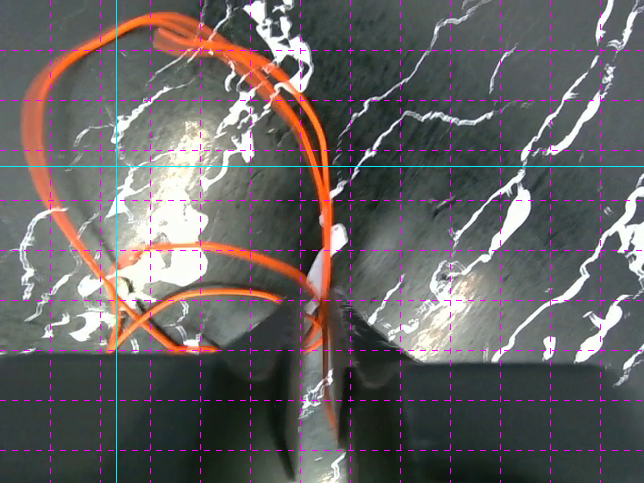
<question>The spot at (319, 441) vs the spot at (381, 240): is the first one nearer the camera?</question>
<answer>No</answer>
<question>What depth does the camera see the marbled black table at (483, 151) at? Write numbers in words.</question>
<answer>Fourteen centimetres</answer>
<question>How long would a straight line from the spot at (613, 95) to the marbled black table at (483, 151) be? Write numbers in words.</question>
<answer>Five centimetres</answer>
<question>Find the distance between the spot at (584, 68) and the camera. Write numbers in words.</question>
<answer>Fourteen centimetres</answer>
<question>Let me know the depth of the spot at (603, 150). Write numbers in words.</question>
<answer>Fifteen centimetres</answer>
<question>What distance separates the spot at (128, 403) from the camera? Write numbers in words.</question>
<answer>Three centimetres</answer>
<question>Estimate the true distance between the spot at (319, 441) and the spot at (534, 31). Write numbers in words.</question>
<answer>Eighteen centimetres</answer>
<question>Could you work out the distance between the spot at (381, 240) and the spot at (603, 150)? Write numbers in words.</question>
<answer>Nine centimetres</answer>
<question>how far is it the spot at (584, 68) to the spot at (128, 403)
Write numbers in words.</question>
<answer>Seventeen centimetres</answer>
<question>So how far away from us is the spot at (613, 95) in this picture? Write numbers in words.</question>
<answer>Fourteen centimetres</answer>
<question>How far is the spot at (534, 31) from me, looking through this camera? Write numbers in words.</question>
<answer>Thirteen centimetres</answer>
